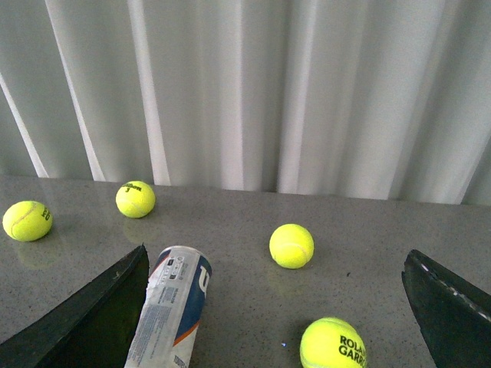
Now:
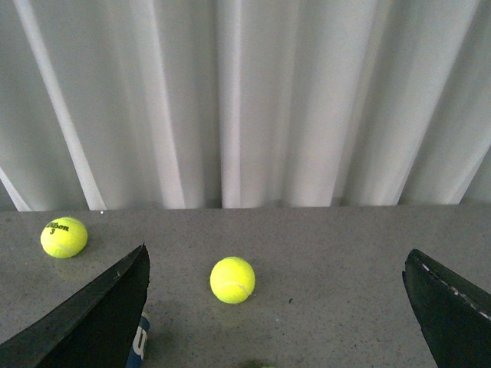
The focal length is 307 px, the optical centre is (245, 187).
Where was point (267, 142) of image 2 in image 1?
[329, 128]
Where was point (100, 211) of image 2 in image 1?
[165, 186]
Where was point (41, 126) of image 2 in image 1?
[126, 102]
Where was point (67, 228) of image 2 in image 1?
[140, 189]
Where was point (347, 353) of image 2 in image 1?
[409, 326]
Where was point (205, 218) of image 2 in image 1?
[262, 200]
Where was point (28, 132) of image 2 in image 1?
[115, 106]
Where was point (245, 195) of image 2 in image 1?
[302, 180]
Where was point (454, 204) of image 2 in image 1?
out of view
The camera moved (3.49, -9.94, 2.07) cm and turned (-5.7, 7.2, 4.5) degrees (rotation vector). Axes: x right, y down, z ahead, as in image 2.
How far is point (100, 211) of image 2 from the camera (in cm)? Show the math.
Match in image 1: (165, 186)
Lens distortion: small
With the camera's turn undone = (165, 186) rotated by (5.7, -7.2, -4.5) degrees = (121, 163)
Parallax in y = 163 - 211 = -48 px
Pixels from centre = 163 - 187 = -24 px
Depth = (focal length * move down - pixels from centre * move ahead) / parallax = (307 * (-9.94) - (-24) * 2.07) / (-48) = (-3051.58 - (-49.68)) / (-48) = -3001.9 / (-48) = 62.5 cm
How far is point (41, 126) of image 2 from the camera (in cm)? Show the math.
Match in image 1: (126, 102)
Lens distortion: small
With the camera's turn undone = (126, 102) rotated by (5.7, -7.2, -4.5) degrees = (66, 74)
Parallax in y = 74 - 126 = -52 px
Pixels from centre = 74 - 187 = -113 px
Depth = (focal length * move down - pixels from centre * move ahead) / parallax = (307 * (-9.94) - (-113) * 2.07) / (-52) = (-3051.58 - (-233.91)) / (-52) = -2817.67 / (-52) = 54.2 cm
